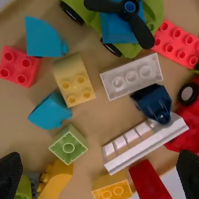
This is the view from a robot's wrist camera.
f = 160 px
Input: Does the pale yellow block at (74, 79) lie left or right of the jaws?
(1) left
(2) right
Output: 1
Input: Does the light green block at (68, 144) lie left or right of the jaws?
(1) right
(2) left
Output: 2
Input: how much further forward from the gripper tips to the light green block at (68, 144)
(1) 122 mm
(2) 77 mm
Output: 2
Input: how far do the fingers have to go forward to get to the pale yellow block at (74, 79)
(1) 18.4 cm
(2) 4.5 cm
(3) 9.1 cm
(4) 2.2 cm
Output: 3
